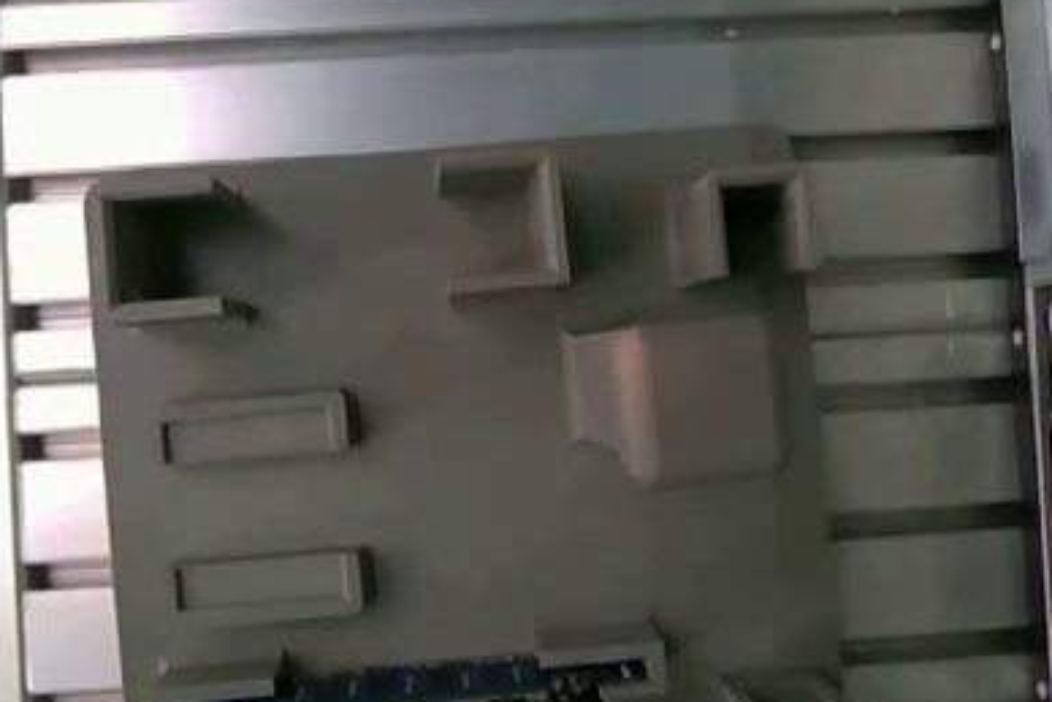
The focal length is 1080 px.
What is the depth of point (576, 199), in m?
0.326
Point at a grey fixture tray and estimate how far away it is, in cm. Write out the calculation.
Pixel: (459, 424)
Edge pixels: (113, 518), (819, 467)
Size in the image = √((819 − 113)² + (518 − 467)²) = 708 px
Real size ≈ 21.3 cm
Depth = focal length × real size ÷ size in the image = 1080 × 21.3 ÷ 708 = 32.5 cm
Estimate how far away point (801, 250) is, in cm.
29.2
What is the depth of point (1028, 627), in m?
0.337
